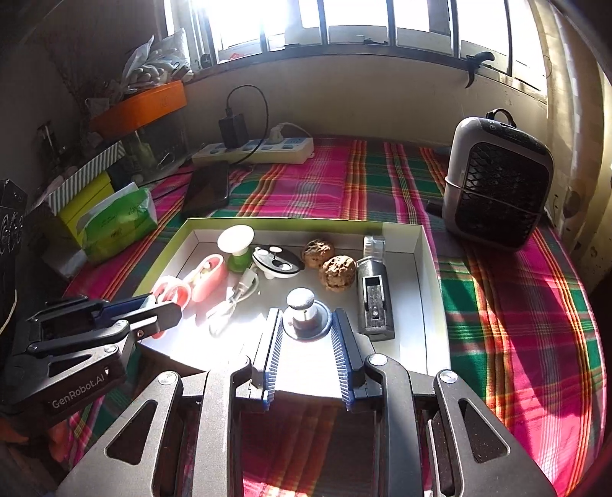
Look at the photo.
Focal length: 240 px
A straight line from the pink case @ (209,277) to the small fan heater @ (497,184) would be 28.5 centimetres long.
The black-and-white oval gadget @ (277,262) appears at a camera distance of 19.9 centimetres.
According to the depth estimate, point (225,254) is 23.8 centimetres from the camera.
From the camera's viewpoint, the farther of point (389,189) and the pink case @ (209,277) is point (389,189).
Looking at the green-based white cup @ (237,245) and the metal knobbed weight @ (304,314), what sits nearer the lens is the metal knobbed weight.
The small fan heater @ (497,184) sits 15.8 centimetres from the camera.
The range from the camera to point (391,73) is 34.6 centimetres.
